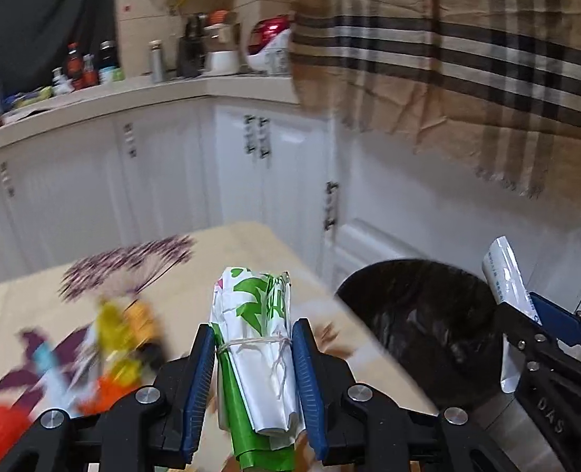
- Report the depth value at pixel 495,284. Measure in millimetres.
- 192 mm
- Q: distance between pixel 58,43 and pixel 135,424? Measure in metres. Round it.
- 1.74 m
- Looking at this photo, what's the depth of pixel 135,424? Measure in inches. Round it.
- 2 in
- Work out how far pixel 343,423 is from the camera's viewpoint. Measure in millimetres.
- 68 mm
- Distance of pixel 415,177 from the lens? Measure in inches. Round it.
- 22 in
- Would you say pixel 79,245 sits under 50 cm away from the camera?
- no
